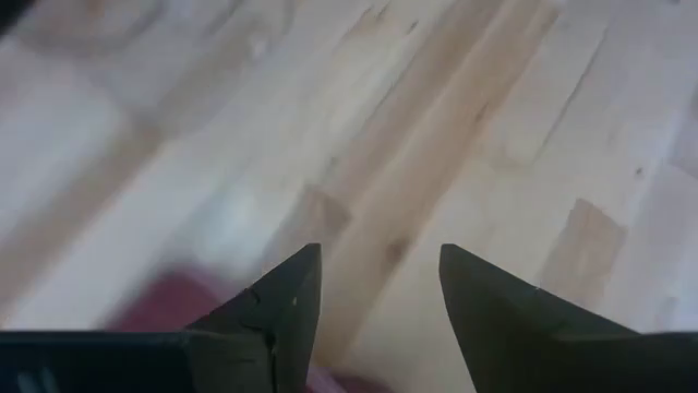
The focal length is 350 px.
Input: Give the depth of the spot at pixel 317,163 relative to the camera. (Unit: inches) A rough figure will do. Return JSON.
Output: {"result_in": 10}
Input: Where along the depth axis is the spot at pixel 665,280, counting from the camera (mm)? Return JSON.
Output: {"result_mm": 260}
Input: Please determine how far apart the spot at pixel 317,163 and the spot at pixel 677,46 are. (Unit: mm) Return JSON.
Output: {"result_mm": 341}
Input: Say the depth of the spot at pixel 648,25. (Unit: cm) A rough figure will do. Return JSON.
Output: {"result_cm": 31}
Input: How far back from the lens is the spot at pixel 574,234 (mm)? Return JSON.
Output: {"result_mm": 259}
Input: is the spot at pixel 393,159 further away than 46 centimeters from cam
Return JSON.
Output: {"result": false}
